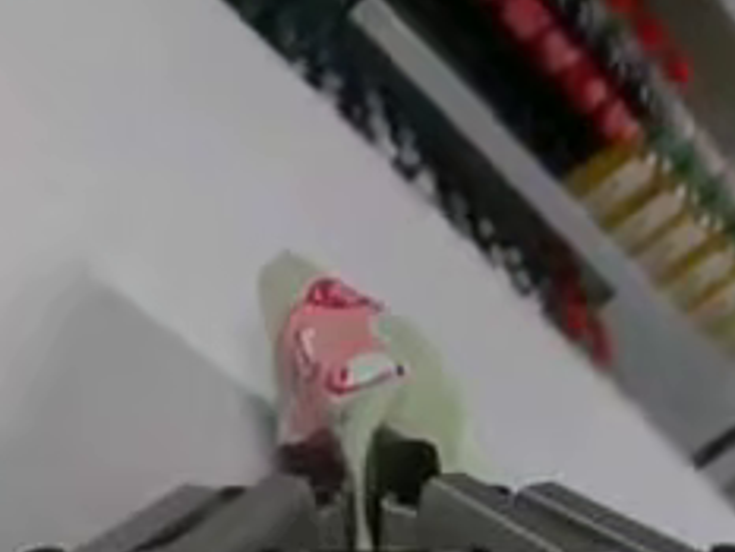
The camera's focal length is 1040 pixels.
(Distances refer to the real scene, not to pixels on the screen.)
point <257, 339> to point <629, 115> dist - 4 ft
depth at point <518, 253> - 5 ft
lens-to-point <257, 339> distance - 1 ft
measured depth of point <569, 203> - 5 ft
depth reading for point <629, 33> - 5 ft
